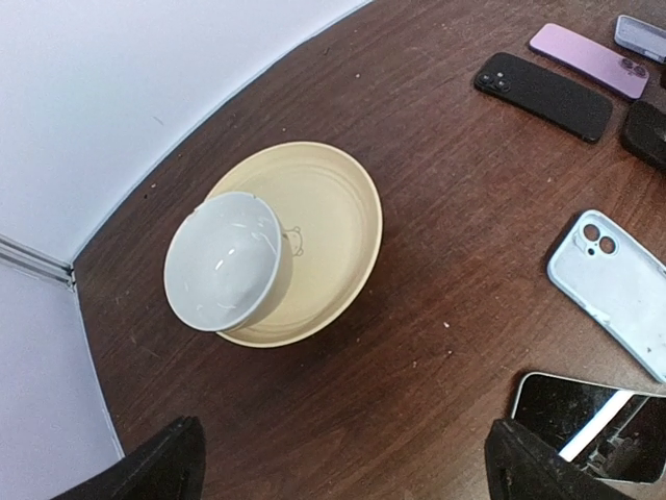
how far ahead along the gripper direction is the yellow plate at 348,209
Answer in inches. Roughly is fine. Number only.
9
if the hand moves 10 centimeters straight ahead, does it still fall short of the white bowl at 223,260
Yes.
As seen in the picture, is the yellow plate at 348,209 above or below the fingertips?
Above.
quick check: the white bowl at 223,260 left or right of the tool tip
left
